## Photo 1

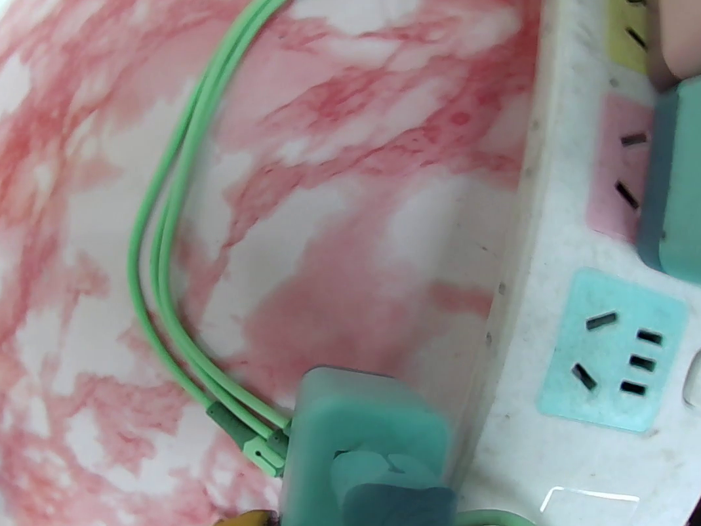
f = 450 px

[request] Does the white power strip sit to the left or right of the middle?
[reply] right
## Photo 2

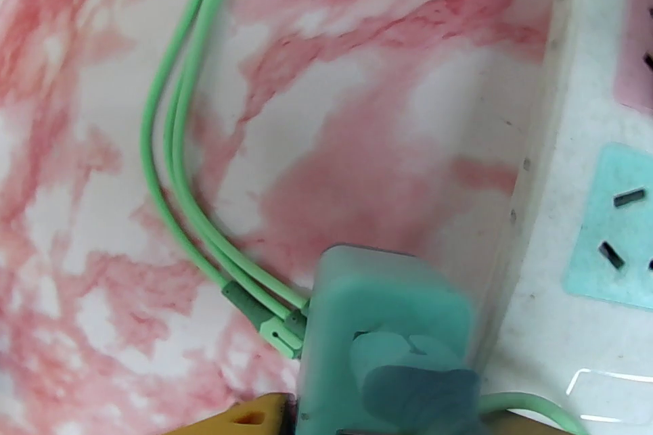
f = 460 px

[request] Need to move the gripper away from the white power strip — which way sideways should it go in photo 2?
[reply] left
